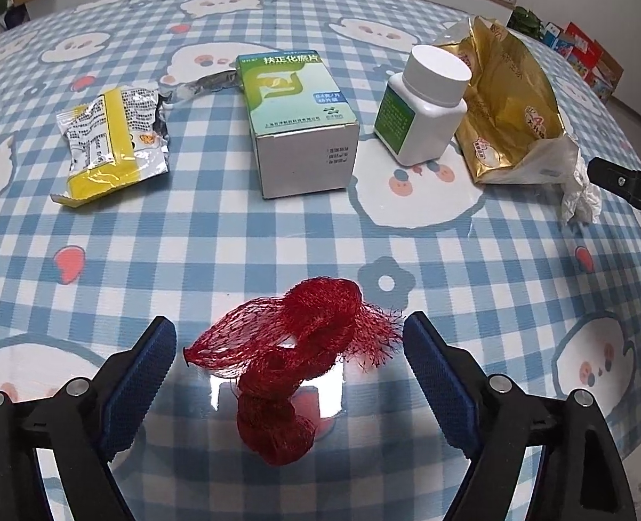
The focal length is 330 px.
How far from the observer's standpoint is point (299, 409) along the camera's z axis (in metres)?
0.131

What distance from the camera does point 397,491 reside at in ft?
0.391

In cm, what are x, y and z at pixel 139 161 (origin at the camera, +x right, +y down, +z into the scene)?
(-10.0, -5.4, 15.8)

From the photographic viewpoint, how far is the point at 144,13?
0.886 feet

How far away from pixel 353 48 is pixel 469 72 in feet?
0.511

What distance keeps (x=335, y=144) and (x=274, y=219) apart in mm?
51

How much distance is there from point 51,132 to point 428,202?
279 mm

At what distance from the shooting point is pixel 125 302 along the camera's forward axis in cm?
13.8

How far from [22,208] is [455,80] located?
273 mm

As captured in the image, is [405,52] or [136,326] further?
[405,52]

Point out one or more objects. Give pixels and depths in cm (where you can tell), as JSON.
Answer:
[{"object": "counter", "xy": [185, 238], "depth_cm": 15.7}, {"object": "yellow snack wrapper", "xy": [116, 142], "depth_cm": 15.6}, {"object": "white pill bottle", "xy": [423, 107], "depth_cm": 15.8}, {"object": "green-and-white medicine box", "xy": [300, 126], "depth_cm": 13.5}, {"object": "torn gold bag", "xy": [505, 104], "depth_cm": 19.8}, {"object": "red mesh net", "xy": [297, 366]}]

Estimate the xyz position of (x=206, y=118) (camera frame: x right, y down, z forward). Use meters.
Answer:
(-0.075, -0.095, 0.195)

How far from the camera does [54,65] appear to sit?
214 millimetres

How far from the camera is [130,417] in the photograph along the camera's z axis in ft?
0.228

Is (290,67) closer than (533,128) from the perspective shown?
Yes

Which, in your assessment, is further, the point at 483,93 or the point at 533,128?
the point at 483,93

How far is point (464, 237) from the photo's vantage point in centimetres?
18.3

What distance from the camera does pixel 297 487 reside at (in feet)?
0.380
